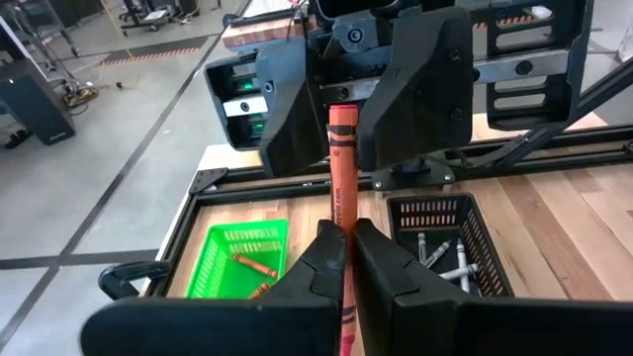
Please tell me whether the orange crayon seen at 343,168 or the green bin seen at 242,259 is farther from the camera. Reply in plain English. The green bin lies farther out.
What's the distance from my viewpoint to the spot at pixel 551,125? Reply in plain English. Somewhere near 14.1 cm.
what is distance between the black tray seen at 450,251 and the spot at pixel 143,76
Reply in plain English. About 404.6 cm apart.
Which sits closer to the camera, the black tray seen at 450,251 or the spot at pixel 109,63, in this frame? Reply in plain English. The black tray seen at 450,251 is nearer the lens.
